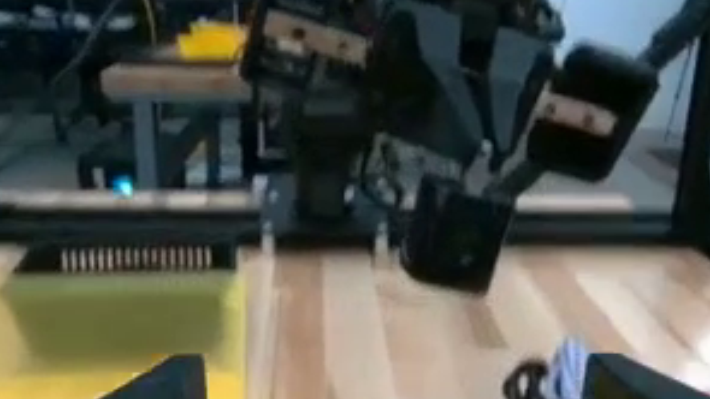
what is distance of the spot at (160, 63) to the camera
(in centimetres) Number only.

227.5

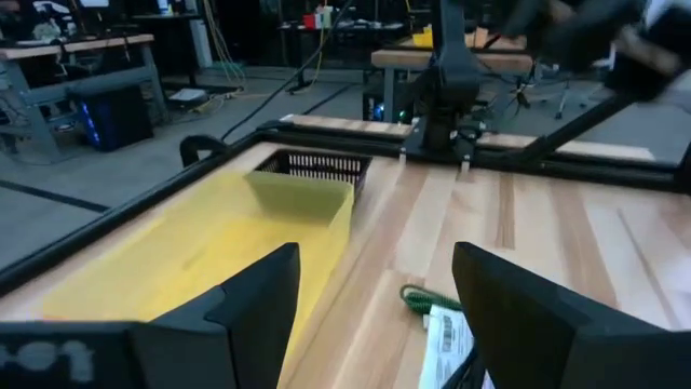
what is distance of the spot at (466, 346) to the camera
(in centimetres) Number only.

25.8

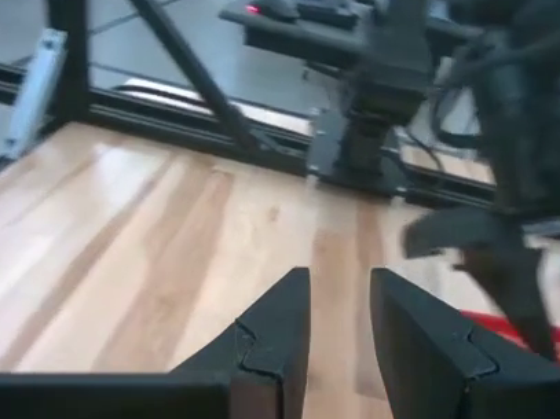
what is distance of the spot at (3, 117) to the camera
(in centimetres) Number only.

53.3

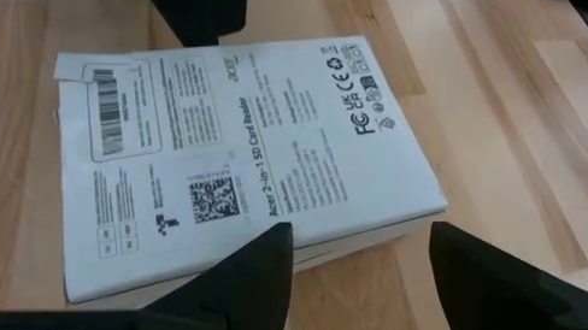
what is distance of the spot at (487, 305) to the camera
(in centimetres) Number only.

7.2

